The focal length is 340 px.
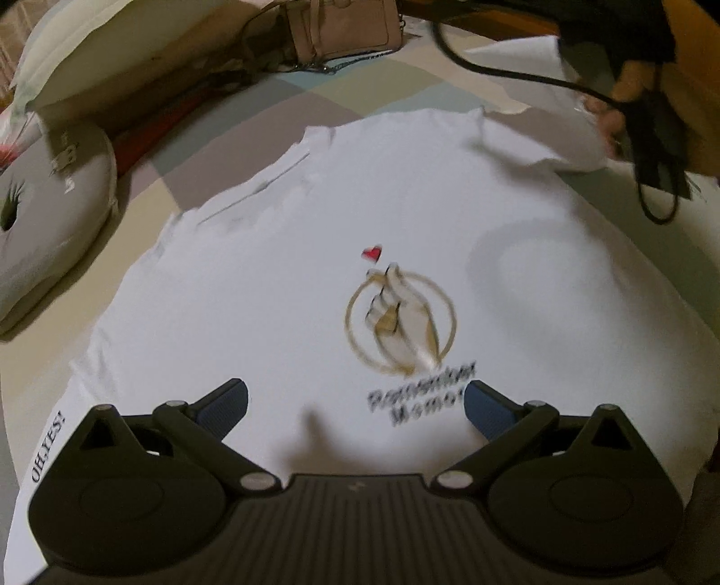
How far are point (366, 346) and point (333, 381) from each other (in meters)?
0.03

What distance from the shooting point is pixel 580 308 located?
0.742 ft

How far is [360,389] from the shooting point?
0.703ft

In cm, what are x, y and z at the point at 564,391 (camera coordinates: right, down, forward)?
(14.7, 6.2, 19.9)

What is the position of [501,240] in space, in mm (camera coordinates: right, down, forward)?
(121, -53, 260)

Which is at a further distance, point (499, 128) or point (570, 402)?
point (499, 128)

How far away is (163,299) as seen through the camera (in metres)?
0.26

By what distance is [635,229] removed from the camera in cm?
26.0

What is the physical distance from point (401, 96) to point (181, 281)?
359 mm

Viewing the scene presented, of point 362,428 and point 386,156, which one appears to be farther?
point 386,156

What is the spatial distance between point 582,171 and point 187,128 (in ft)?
1.75

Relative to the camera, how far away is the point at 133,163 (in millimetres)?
377

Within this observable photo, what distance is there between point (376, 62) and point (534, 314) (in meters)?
0.48

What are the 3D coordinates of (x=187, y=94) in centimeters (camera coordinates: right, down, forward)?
(-28.9, -35.7, 43.7)

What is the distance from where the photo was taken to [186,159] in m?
0.36

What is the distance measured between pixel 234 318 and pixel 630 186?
18.03 inches

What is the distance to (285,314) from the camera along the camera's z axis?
0.24 m

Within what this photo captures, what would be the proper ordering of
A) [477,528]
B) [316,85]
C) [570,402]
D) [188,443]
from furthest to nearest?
1. [316,85]
2. [570,402]
3. [188,443]
4. [477,528]

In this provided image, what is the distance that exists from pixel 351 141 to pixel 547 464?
0.35 meters

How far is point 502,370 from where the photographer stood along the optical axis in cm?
21.2

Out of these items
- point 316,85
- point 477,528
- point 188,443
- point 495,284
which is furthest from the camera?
point 316,85

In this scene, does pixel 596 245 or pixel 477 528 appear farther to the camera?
pixel 596 245

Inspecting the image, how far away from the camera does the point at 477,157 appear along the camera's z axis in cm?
31.3
